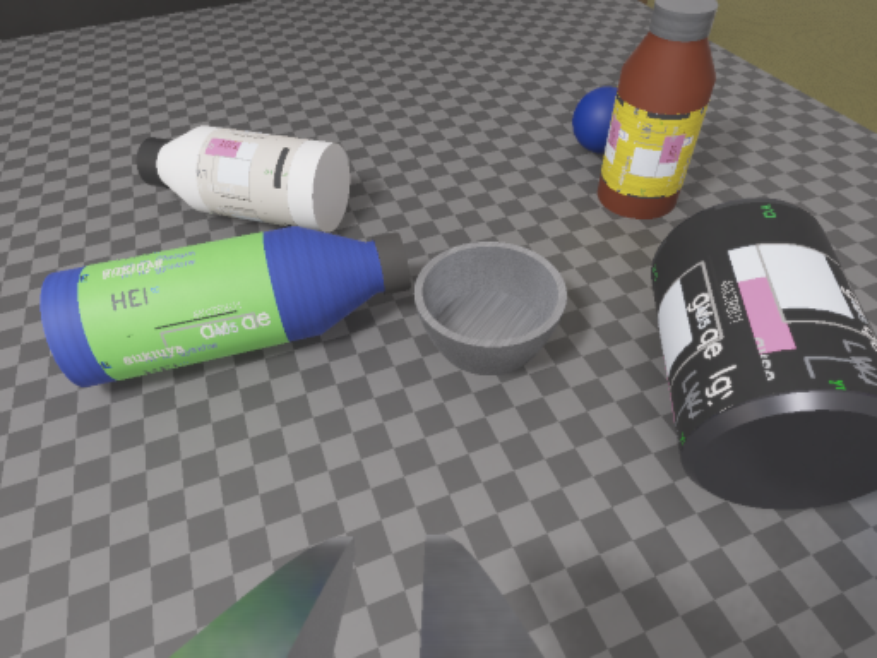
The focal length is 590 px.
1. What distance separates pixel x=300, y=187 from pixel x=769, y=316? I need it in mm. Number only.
237
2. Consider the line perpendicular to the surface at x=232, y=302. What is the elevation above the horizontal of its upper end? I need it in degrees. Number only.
36
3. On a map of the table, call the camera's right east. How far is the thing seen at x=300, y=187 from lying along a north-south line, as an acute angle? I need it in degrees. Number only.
72
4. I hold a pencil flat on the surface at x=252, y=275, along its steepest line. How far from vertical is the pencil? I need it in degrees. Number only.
57
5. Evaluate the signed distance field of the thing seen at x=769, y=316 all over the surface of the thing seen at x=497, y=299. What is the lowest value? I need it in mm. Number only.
40
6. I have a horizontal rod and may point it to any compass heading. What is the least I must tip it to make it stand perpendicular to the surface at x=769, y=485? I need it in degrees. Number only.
0
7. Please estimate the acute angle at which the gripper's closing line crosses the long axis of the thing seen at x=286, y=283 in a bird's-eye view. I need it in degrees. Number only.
15
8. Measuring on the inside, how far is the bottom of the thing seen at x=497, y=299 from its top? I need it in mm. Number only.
25
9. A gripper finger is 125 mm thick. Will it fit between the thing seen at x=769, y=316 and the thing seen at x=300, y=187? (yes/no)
Yes
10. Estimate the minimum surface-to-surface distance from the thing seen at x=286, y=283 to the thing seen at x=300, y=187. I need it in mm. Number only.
30
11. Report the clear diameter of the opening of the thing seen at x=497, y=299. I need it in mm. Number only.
64
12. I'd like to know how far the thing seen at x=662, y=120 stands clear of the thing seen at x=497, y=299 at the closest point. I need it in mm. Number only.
95
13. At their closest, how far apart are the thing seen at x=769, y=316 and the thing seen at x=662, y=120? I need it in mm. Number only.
78
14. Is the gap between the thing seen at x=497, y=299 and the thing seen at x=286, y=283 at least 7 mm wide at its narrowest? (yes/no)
No
